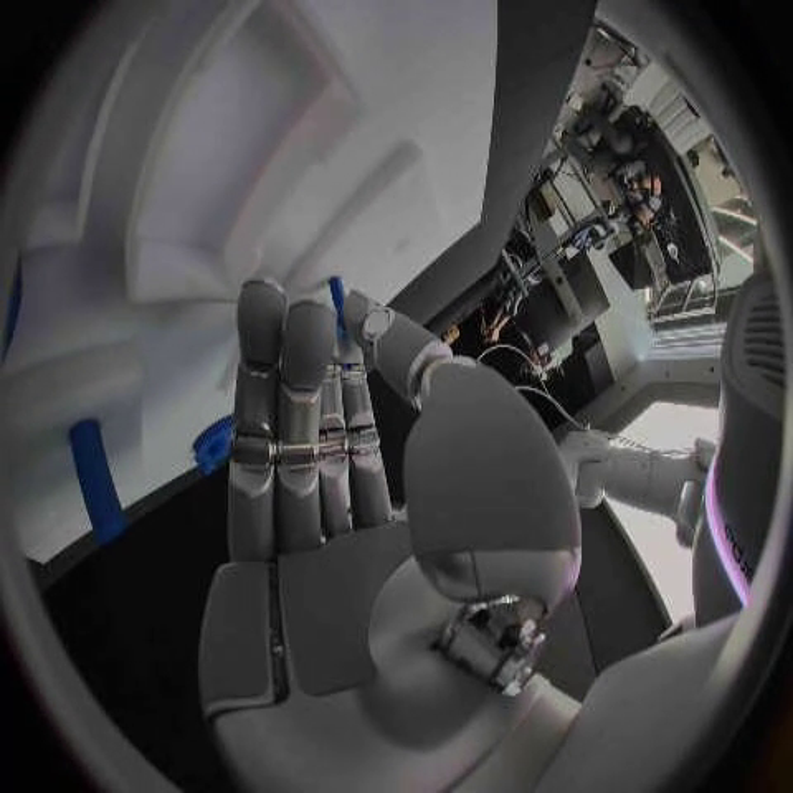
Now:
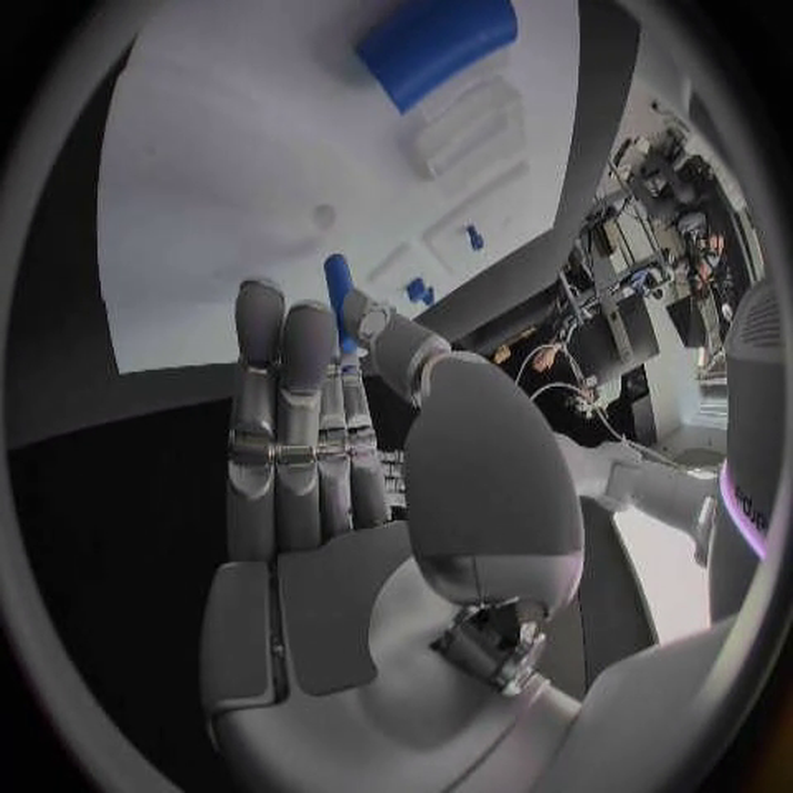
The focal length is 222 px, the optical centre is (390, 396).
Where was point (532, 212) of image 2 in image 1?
[447, 212]
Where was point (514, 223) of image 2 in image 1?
[422, 235]
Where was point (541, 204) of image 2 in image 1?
[458, 198]
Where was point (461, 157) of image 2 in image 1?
[260, 193]
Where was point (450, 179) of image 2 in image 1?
[260, 236]
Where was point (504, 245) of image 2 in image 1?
[415, 262]
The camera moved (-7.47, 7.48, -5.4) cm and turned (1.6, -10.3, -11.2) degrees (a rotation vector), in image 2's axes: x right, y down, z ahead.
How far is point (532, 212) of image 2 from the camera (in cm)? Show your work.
Same point in image 1: (447, 212)
Lens distortion: too large to triangulate
Estimated depth ≈ 20.1 cm
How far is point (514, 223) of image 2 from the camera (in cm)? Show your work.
Same point in image 1: (422, 235)
Lens distortion: too large to triangulate
Estimated depth ≈ 21.4 cm
